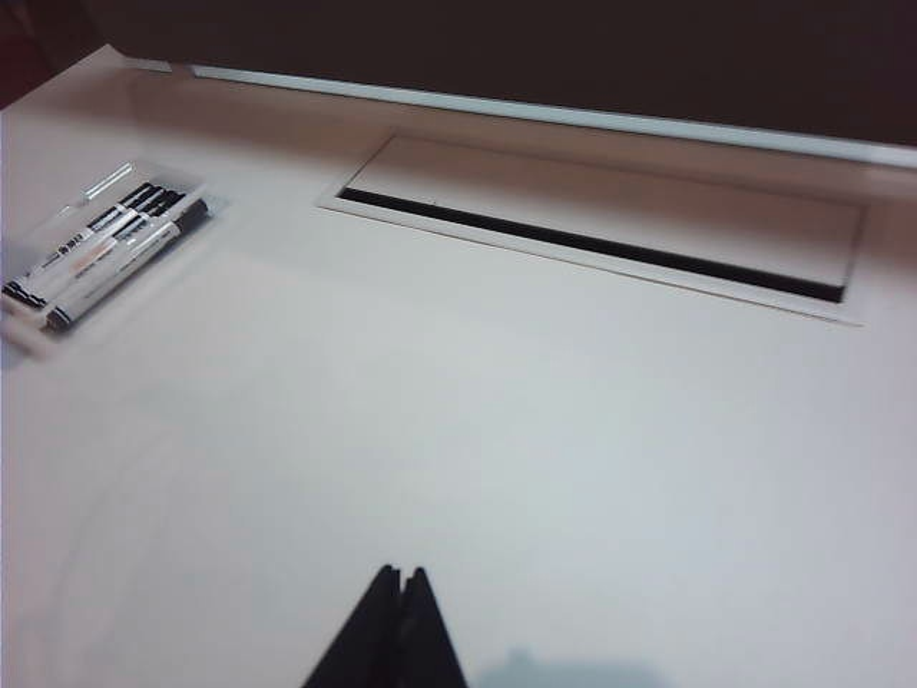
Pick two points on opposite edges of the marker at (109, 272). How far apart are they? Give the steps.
Physical size ≈ 14.3 cm
Edges: (47, 321), (200, 201)
Apparent size = sqrt((200 - 47)^2 + (321 - 201)^2) = 194 px
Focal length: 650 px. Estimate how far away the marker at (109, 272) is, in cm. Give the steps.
Distance = focal length * physical size / apparent size = 650 * 14.3 / 194 = 47.9 cm
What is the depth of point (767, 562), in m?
0.291
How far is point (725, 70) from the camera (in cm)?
43.8
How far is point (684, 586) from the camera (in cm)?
29.0
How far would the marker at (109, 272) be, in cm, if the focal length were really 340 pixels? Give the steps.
Distance = focal length * physical size / apparent size = 340 * 14.3 / 194 = 25.1 cm
